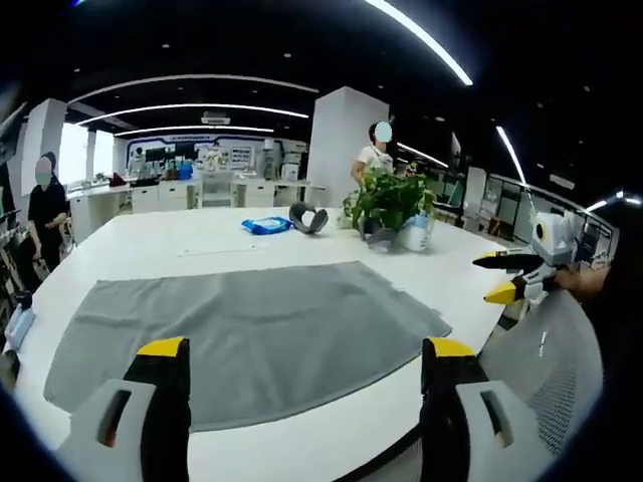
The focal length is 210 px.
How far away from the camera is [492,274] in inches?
23.99

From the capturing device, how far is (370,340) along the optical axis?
30.3 cm

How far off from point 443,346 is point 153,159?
6.480 m

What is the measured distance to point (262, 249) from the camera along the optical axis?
0.610 metres

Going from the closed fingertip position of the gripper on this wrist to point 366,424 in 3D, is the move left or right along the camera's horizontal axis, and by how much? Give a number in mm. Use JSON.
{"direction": "right", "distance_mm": 61}

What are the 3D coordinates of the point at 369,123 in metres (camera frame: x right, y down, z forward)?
(0.997, -2.188, 3.284)

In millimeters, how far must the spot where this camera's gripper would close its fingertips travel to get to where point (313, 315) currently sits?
240

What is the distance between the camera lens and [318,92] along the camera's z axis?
11.670 feet

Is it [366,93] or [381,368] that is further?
[366,93]

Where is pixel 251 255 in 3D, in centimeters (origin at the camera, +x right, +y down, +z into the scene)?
(-16.8, 2.9, 56.0)

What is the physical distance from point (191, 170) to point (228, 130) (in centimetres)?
314.4

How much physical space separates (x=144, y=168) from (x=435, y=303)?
6216 millimetres

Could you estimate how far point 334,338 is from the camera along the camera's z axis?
0.998 ft

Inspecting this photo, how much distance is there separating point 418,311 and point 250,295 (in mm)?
338

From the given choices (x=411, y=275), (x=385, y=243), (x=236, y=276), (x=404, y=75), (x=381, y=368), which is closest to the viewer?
(x=381, y=368)

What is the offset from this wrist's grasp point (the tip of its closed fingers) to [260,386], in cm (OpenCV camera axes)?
(-6.1, 11.9, 8.4)

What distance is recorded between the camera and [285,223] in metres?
0.815

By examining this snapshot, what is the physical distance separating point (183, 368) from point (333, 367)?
0.742 feet

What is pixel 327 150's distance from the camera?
3.543m

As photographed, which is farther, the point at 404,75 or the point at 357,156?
the point at 357,156

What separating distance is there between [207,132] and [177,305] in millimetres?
6383

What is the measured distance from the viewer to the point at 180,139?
4.631 m

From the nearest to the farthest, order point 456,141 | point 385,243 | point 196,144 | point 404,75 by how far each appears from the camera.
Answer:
1. point 385,243
2. point 456,141
3. point 404,75
4. point 196,144

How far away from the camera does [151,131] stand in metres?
4.081

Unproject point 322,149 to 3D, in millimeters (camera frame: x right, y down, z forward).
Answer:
(153, -1781, 3686)

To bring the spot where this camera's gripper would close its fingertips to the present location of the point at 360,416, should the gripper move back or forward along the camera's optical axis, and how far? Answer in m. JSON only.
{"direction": "forward", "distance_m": 0.055}

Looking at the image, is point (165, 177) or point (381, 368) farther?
point (165, 177)
